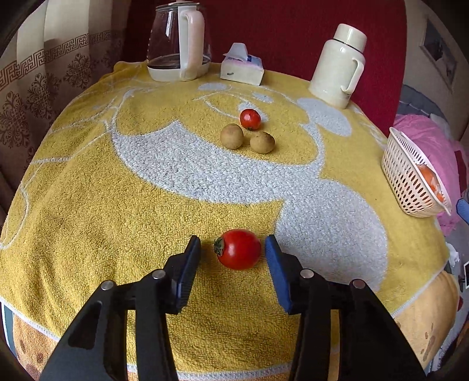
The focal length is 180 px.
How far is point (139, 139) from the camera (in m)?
0.187
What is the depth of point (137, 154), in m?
0.173
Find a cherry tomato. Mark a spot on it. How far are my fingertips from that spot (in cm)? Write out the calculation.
Where the fingertips would meet: at (232, 240), depth ≈ 13.1 cm
Cherry tomato: at (236, 249), depth ≈ 10.8 cm
Ahead = object depth − fingertip depth = 10.8 − 13.1 = -2.3 cm
Right of the fingertips ≈ 0.3 cm
Down from the fingertips ≈ 0.0 cm
Straight-line distance = √(ahead² + right² + down²) = √((-2.3)² + 0.3² + 0.0²) = 2.3 cm
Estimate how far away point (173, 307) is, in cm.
6.3
